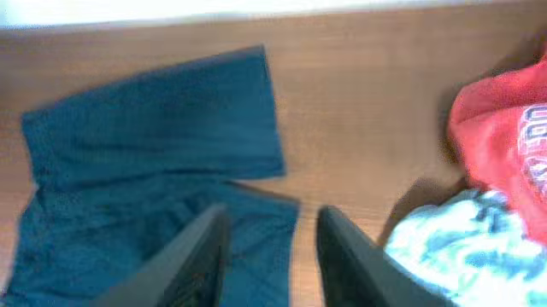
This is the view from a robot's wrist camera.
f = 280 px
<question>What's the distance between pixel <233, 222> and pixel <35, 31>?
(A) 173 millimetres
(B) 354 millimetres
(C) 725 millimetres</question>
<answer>C</answer>
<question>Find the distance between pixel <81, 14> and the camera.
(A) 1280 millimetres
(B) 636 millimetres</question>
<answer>B</answer>
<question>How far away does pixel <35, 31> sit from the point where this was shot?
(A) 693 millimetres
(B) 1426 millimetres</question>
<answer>A</answer>
